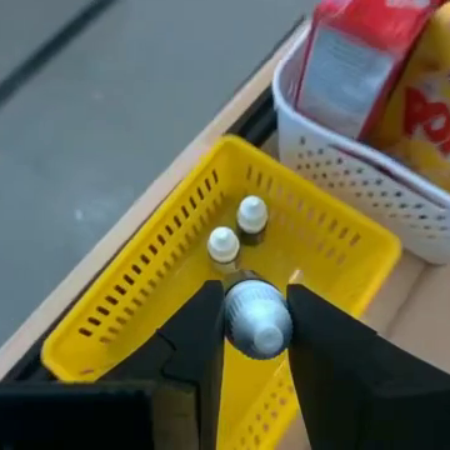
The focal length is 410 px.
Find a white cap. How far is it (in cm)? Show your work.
Pixel: (251, 216)
Edge pixels: (252, 195), (252, 233)
Span in pixels = 233 - 195 = 38 px
Real span: about 2.2 cm
Depth = focal length * real span / span in pixels = 410 * 2.2 / 38 = 23.7 cm
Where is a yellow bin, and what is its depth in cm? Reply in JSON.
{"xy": [326, 243], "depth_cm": 23.7}
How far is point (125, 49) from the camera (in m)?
1.42
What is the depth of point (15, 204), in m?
1.24
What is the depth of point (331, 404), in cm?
7.1
